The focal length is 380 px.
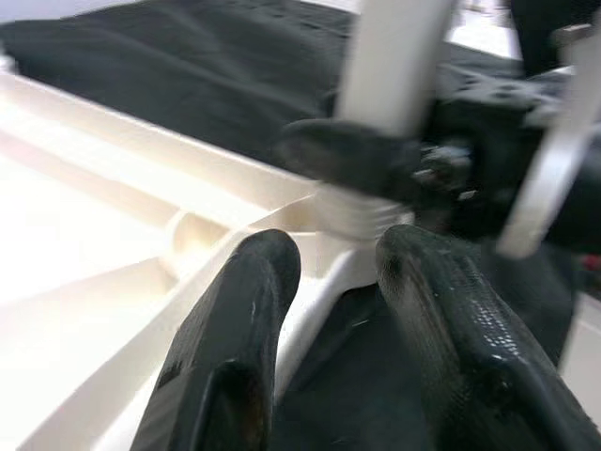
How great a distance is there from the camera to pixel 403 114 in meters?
0.139

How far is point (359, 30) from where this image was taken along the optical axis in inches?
5.38

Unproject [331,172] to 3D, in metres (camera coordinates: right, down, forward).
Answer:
(0.011, -0.021, 0.149)

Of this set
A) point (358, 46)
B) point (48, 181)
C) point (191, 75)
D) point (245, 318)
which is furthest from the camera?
point (191, 75)

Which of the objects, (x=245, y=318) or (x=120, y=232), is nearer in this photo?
(x=245, y=318)

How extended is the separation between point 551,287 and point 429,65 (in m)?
0.159

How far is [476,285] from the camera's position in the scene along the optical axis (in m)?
0.066

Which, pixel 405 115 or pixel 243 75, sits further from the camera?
pixel 243 75

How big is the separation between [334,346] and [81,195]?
166 millimetres

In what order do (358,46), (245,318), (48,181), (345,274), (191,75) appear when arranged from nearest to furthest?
(245,318) < (358,46) < (345,274) < (48,181) < (191,75)

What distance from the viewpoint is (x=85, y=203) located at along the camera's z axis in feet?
0.695

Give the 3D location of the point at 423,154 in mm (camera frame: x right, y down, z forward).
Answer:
(42, -25, 132)

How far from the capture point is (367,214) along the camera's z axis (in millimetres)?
158

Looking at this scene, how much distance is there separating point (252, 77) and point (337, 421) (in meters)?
0.326

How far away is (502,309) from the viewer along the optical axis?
2.45 inches

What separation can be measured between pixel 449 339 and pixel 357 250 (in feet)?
0.367

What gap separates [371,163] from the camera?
138 mm

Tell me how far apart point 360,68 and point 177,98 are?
0.241 metres

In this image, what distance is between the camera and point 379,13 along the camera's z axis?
0.426 feet

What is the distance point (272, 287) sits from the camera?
0.242 ft

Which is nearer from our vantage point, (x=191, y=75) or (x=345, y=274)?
(x=345, y=274)

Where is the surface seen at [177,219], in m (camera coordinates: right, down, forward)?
(-0.062, -0.003, 0.185)

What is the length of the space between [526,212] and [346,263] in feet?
0.267
